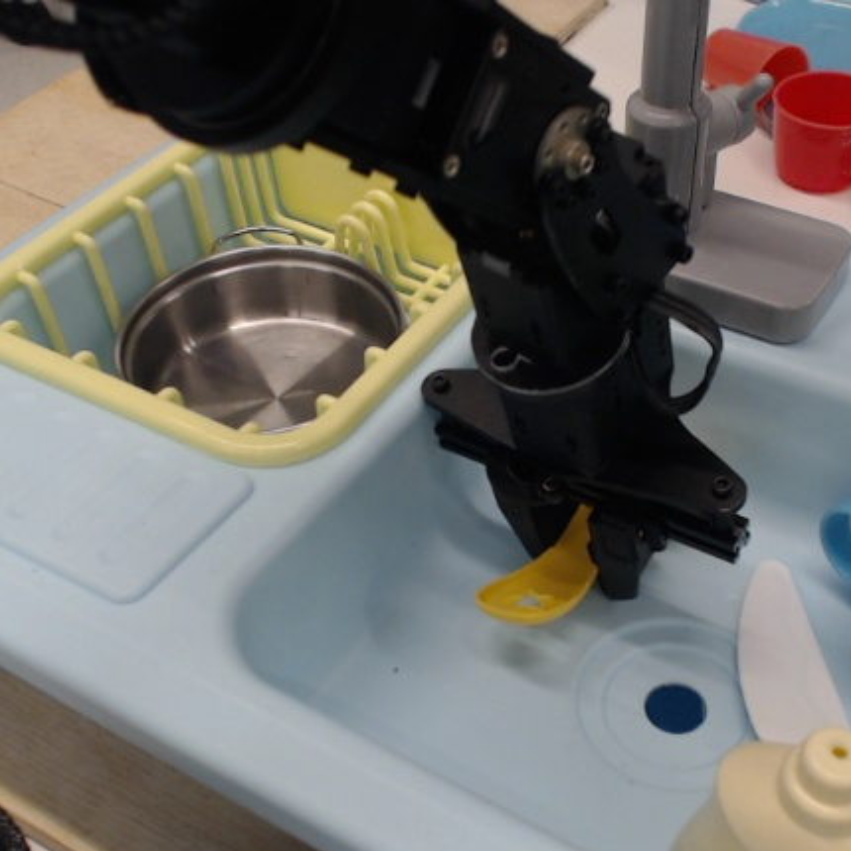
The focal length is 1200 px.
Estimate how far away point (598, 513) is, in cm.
34.3
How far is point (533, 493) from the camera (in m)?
0.357
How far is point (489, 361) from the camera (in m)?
0.298
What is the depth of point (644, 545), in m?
0.346
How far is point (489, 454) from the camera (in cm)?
35.6
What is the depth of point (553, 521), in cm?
38.3
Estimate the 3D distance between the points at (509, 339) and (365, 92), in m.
0.104
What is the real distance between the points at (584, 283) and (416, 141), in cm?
5.9
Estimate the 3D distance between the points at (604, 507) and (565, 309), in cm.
8.3
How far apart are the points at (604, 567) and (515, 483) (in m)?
0.038
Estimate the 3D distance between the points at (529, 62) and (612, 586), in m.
0.190
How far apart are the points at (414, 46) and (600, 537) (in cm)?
17.4
